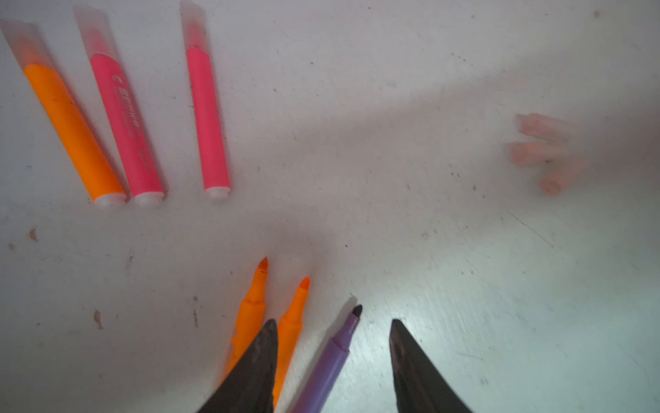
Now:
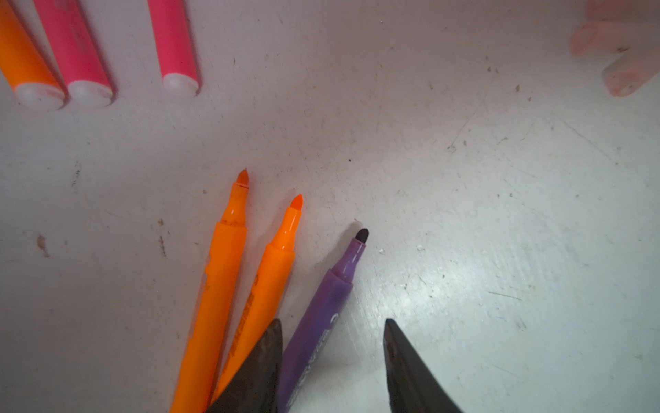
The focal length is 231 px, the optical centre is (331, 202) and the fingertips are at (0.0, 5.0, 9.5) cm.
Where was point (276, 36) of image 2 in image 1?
[291, 150]
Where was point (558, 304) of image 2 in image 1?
[513, 362]
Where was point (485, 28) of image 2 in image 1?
[448, 142]
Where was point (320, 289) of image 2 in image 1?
[323, 355]
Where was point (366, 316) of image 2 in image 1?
[359, 376]
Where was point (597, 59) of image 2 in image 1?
[532, 167]
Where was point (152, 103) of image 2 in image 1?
[193, 202]
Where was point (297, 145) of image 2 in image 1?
[305, 233]
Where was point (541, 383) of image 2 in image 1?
out of view
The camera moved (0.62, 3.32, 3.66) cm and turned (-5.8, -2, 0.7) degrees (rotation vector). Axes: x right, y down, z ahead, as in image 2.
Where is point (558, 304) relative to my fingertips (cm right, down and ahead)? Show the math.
In image 1: (513, 362)
Lens distortion: small
Without the rotation = (513, 362) rotated by (5.8, 2, -0.7) degrees = (516, 331)
Parallax in x = 516 - 558 = -42 px
Pixels from centre = 516 - 331 = 185 px
Depth = (focal length · move right - pixels from centre · move ahead) / parallax = (231 · 0.62 - 185 · 3.66) / (-42) = (143.22 - 677.1) / (-42) = -533.88 / (-42) = 12.7 cm
Right of the camera ≈ 12.5 cm
Down from the camera ≈ 5.2 cm
Offset = (right, down, depth) - fingertips = (12.5, 5.2, 12.7) - (0.0, 5.0, 9.5) = (12.5, 0.2, 3.2) cm
Between the fingers? no
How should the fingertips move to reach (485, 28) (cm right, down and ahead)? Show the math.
In image 1: (448, 142)
Lens distortion: small
Without the rotation = (448, 142) rotated by (5.8, 2, -0.7) degrees = (461, 113)
Parallax in y = 113 - 28 = 85 px
Pixels from centre = 113 - 202 = -89 px
Depth = (focal length · move down - pixels from centre · move ahead) / parallax = (231 · 3.32 - (-89) · 3.66) / 85 = (766.92 - (-325.74)) / 85 = 1092.66 / 85 = 12.9 cm
Right of the camera ≈ 8.7 cm
Down from the camera ≈ -9.2 cm
Offset = (right, down, depth) - fingertips = (8.7, -9.2, 12.9) - (0.0, 5.0, 9.5) = (8.7, -14.2, 3.4) cm
Between the fingers? no
